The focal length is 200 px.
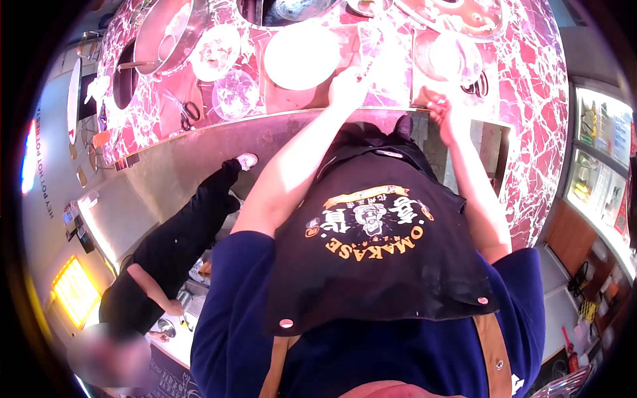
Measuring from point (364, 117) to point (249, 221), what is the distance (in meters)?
1.115

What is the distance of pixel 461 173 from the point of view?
352 millimetres

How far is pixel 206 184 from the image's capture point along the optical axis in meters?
1.073

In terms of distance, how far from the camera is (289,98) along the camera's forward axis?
1.584 ft

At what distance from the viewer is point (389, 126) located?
3.970 ft

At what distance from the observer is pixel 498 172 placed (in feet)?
1.741

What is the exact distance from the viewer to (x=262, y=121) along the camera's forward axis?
1.263 m

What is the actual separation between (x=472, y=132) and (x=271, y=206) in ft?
4.829

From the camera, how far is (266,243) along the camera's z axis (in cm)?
26.2

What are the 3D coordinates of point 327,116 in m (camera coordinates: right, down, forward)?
(-0.014, -0.167, 0.370)

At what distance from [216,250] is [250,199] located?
0.336 ft

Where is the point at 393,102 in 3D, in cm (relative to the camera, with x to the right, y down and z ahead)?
(15.2, -25.9, 46.7)

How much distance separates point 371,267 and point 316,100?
445mm

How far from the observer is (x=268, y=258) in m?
0.235

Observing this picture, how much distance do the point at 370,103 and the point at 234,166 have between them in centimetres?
119.9

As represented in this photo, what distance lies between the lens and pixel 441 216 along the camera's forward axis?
245mm

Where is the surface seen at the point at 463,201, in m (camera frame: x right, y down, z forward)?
(0.240, -0.002, 0.326)

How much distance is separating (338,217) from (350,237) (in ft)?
0.112
